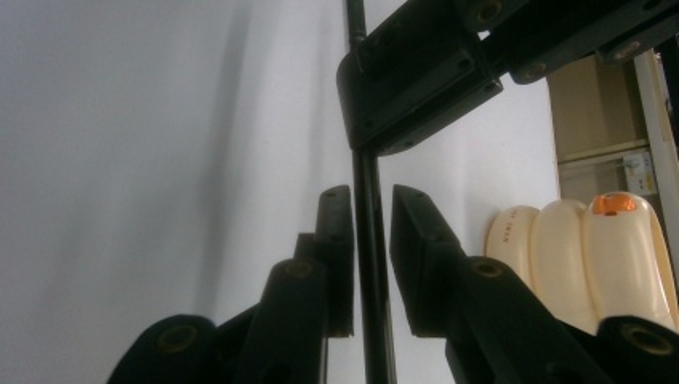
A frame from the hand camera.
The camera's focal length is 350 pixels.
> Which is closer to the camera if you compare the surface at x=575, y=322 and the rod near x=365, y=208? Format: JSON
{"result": "rod near x=365, y=208"}
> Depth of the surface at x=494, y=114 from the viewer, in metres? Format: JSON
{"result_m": 0.325}
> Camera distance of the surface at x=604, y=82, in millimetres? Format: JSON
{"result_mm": 1441}
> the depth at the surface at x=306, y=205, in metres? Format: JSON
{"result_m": 0.157}
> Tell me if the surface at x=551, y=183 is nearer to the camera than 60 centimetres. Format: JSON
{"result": true}
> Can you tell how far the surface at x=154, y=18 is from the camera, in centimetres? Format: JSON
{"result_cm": 12.2}
